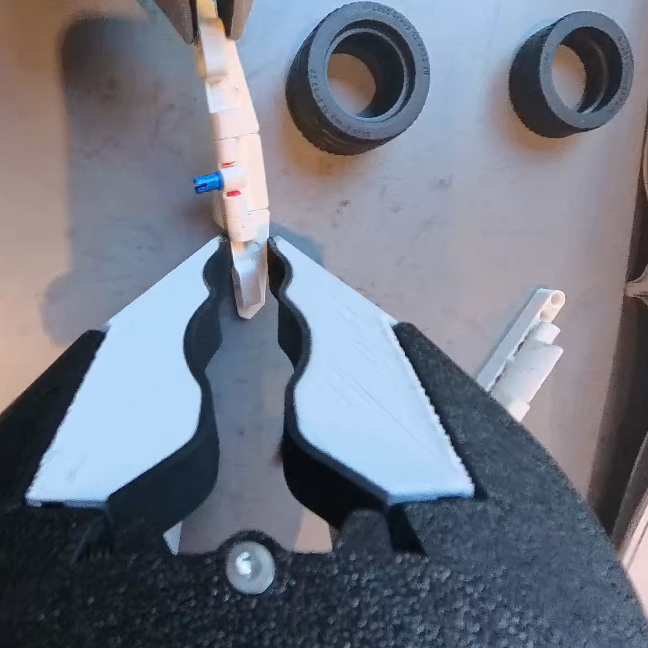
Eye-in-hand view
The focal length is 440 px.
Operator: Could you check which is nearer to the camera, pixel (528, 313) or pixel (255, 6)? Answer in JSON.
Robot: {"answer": "pixel (255, 6)"}
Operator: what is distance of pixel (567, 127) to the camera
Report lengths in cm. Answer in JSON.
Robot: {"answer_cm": 18}
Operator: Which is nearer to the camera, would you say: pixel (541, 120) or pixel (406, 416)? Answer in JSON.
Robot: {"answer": "pixel (406, 416)"}
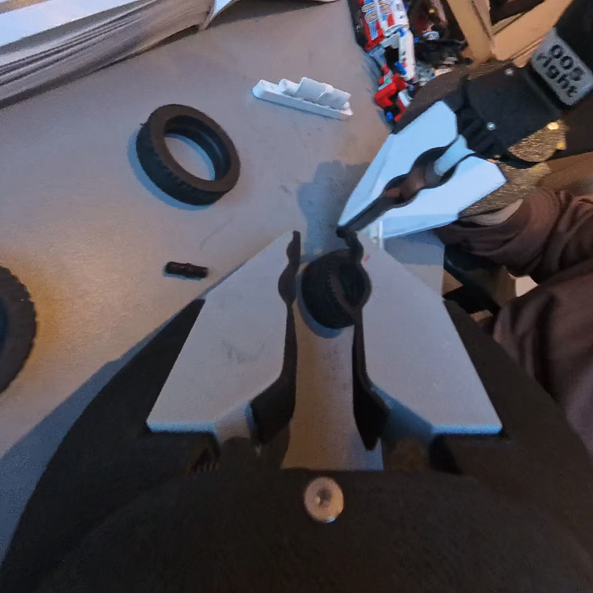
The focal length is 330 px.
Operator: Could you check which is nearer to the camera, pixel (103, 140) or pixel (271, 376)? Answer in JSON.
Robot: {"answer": "pixel (271, 376)"}
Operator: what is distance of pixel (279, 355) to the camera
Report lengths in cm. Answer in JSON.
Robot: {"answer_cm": 8}
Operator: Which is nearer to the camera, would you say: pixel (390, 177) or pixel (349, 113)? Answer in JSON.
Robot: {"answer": "pixel (390, 177)"}
